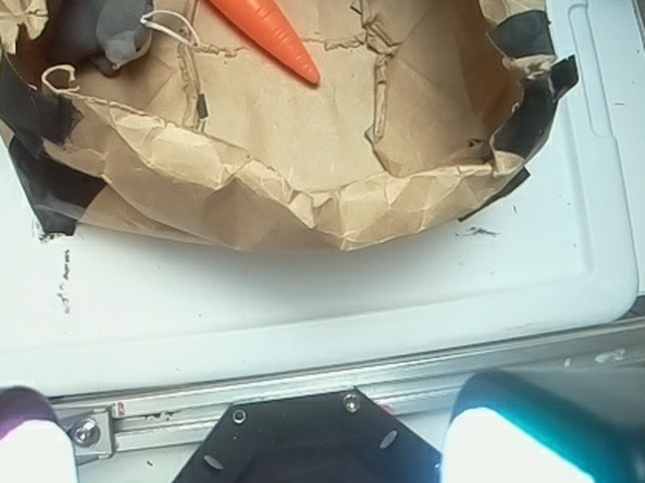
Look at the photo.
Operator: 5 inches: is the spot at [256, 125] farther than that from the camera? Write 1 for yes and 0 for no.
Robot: 1
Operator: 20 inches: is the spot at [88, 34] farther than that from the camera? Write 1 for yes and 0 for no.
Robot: 0
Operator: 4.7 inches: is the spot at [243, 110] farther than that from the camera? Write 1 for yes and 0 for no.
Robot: 1
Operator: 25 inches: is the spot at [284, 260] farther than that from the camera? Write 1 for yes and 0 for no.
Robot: 0
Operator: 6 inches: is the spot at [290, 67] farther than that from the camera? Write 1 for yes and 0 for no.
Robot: 1
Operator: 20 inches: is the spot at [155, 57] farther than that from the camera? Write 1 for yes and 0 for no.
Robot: 0
